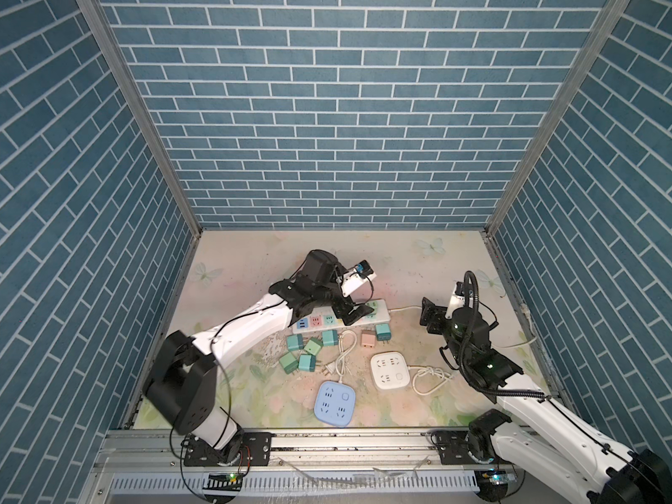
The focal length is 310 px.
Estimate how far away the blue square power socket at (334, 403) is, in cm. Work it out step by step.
True span ≈ 10.5 cm
Edge pixels: (314, 399), (355, 407)
Span in pixels = √((355 - 314)² + (407 - 399)²) = 42 px
Distance = focal length · true span / span in pixels = 310 · 10.5 / 42 = 77.5 cm
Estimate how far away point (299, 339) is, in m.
0.92
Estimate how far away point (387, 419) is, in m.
0.80
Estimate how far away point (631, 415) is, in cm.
69.2
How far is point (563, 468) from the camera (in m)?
0.52
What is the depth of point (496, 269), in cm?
113.8
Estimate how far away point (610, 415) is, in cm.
74.4
